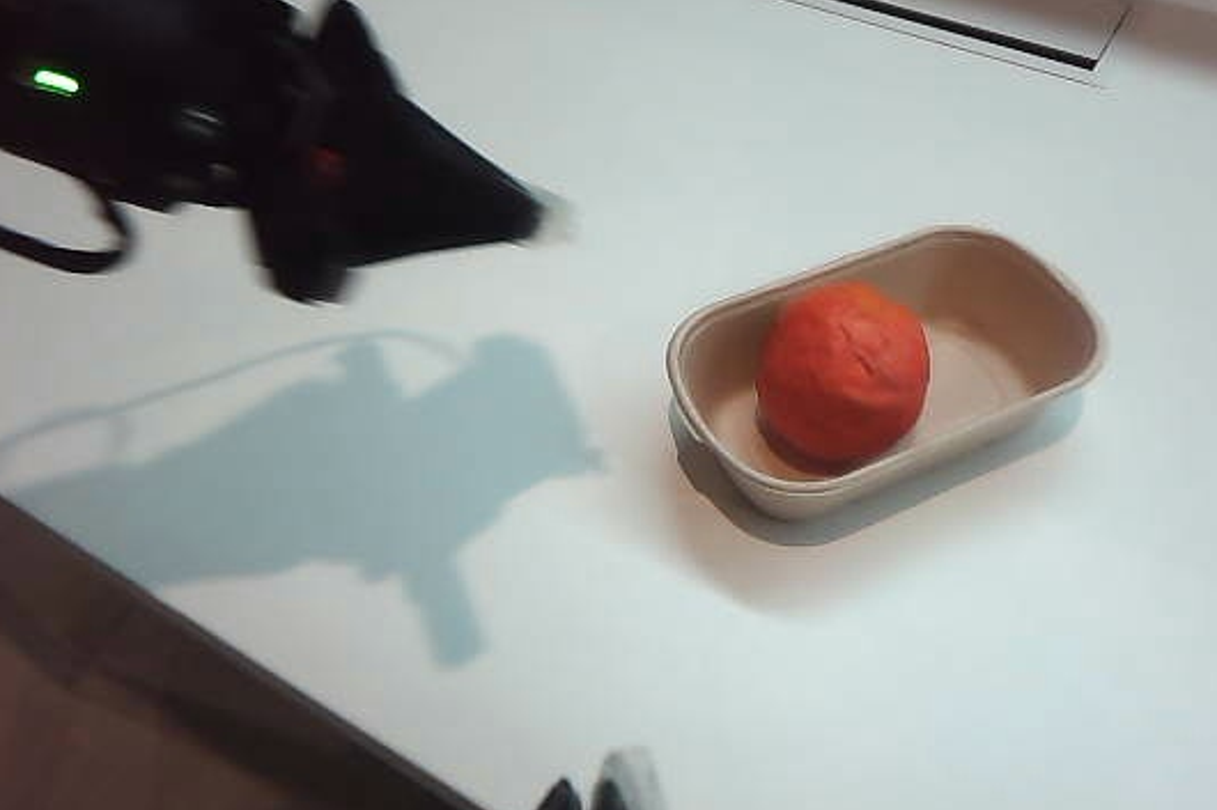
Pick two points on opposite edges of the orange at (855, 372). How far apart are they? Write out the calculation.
Actual size ≈ 7.2 cm
Endpoints: (758, 372), (928, 372)
Apparent size = 928 − 758 = 170 px
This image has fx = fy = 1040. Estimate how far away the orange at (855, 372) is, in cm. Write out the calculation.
Distance = focal length × actual size / apparent size = 1040 × 7.2 / 170 = 44.0 cm
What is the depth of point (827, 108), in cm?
64.4
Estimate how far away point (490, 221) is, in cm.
31.1
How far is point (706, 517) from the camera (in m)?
0.45
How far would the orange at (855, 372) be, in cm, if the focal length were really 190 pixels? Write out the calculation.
Distance = focal length × actual size / apparent size = 190 × 7.2 / 170 = 8.0 cm
